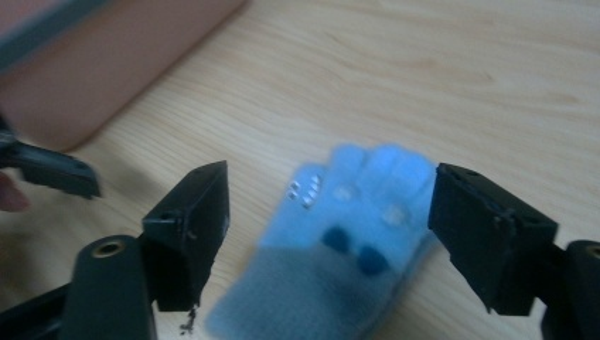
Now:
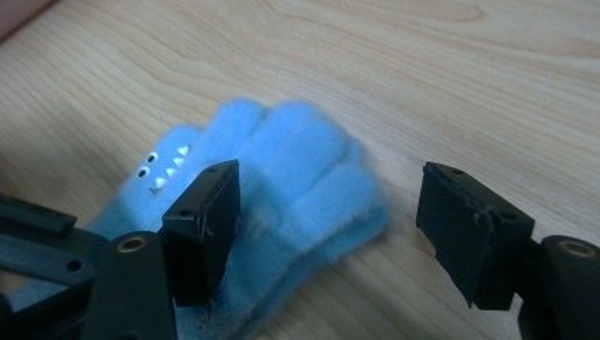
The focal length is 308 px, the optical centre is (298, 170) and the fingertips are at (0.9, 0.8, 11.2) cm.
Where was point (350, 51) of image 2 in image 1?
[408, 107]
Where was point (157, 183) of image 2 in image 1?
[306, 202]
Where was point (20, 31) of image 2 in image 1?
[136, 104]
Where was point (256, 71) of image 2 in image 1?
[343, 124]
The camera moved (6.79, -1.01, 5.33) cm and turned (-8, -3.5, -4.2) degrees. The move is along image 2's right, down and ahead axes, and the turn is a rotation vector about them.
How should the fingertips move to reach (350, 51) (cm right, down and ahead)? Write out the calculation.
In image 1: (408, 107)
Lens distortion: small
Without the rotation = (408, 107) rotated by (8, 3.5, 4.2) degrees = (441, 68)
Disparity in x = 441 - 350 = 91 px
Pixels from centre = 441 - 298 = 143 px
Depth = (focal length * move right - pixels from centre * move ahead) / disparity = (308 * 6.79 - 143 * 5.33) / 91 = (2091.32 - 762.19) / 91 = 1329.13 / 91 = 14.6 cm
Right of the camera = (x - centre x) * depth / focal length = (350 - 298) * 14.6 / 308 = 2.5 cm
Down from the camera = (y - centre y) * depth / focal length = (51 - 170) * 14.6 / 308 = -5.6 cm
From the fingertips = (right, down, depth) - fingertips = (2.5, -5.6, 14.6) - (0.9, 0.8, 11.2) = (1.6, -6.4, 3.4) cm
Between the fingers? no
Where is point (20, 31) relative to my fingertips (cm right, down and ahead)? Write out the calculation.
In image 1: (136, 104)
Lens distortion: small
Without the rotation = (136, 104) rotated by (8, 3.5, 4.2) degrees = (160, 49)
Disparity in x = 160 - 20 = 140 px
Pixels from centre = 160 - 298 = -138 px
Depth = (focal length * move right - pixels from centre * move ahead) / disparity = (308 * 6.79 - (-138) * 5.33) / 140 = (2091.32 - (-735.54)) / 140 = 2826.86 / 140 = 20.2 cm
Right of the camera ~ -18.4 cm
Down from the camera ~ -9.2 cm
From the fingertips = (right, down, depth) - fingertips = (-18.4, -9.2, 20.2) - (0.9, 0.8, 11.2) = (-19.3, -10.0, 9.0) cm
Between the fingers? no
